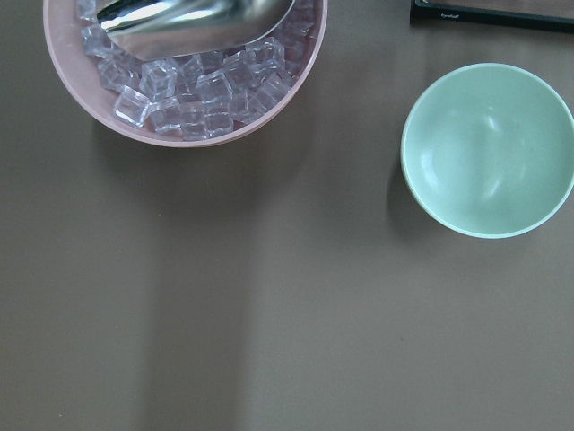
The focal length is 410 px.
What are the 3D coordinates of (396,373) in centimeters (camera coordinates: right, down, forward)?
(9.7, 14.2, 36.9)

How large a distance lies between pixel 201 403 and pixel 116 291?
127mm

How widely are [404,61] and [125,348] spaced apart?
1.198 ft

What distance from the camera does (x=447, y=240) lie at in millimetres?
372

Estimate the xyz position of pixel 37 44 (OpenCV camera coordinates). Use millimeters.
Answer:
(-237, -160, 390)

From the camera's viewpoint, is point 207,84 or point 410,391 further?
point 410,391

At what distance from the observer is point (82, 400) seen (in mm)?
376

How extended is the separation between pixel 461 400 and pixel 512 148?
0.225 m

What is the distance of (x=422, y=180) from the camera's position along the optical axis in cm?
36.0

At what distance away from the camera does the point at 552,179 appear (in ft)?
1.079

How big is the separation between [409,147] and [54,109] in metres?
0.324

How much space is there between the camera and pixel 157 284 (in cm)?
37.8

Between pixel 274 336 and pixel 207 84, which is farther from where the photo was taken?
pixel 274 336

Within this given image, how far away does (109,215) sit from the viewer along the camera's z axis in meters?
0.382

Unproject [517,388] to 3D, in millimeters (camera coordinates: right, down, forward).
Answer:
(203, 154, 365)

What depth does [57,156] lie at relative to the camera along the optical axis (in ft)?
1.264

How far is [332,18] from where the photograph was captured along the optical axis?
1.258 feet

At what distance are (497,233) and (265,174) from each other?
19.8cm

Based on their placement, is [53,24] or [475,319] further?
[475,319]

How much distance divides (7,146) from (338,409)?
0.389 m

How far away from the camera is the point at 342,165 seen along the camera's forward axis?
37.8 centimetres
